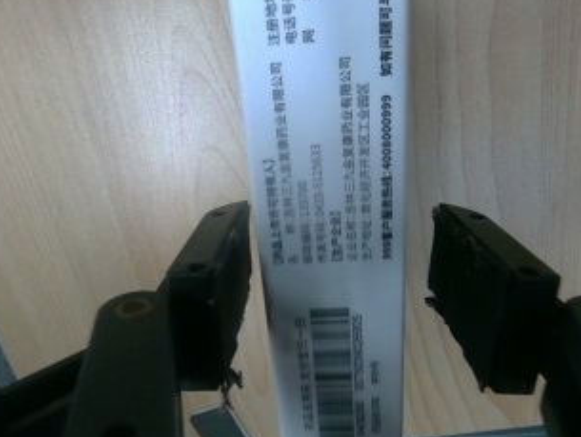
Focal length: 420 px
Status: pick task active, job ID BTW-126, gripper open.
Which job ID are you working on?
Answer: BTW-126
how much further back is the point at (320, 376) compared to the point at (393, 126)
No need to be exact. Answer in a sentence.
Answer: The depth offset of the point at (320, 376) relative to the point at (393, 126) is 2 centimeters.
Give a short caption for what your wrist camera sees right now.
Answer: Gripper jaws around a printed white box
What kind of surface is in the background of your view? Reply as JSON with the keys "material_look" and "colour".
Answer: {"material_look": "wood grain", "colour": "light brown"}
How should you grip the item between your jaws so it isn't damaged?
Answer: Gently, by its sides, without crushing it
